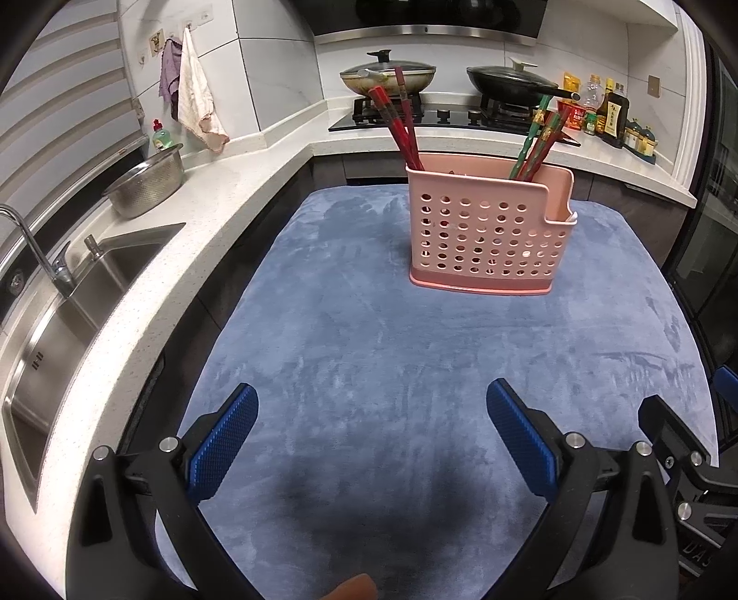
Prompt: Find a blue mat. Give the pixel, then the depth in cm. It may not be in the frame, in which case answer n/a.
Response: (x=392, y=360), 28.1 cm

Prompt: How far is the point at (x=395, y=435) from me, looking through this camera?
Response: 22.9 cm.

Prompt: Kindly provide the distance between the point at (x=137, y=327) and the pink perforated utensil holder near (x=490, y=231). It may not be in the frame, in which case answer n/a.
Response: 41.9 cm.

